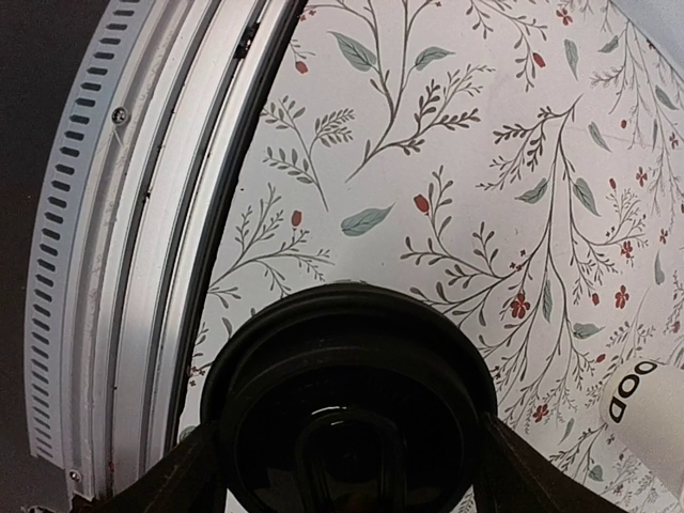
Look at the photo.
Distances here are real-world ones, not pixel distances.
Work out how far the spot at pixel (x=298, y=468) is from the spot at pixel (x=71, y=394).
22.1 cm
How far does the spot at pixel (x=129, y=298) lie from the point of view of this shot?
19.5 cm
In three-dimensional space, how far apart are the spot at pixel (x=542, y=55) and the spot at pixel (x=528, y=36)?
1.5 cm
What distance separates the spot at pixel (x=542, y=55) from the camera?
19.5 cm
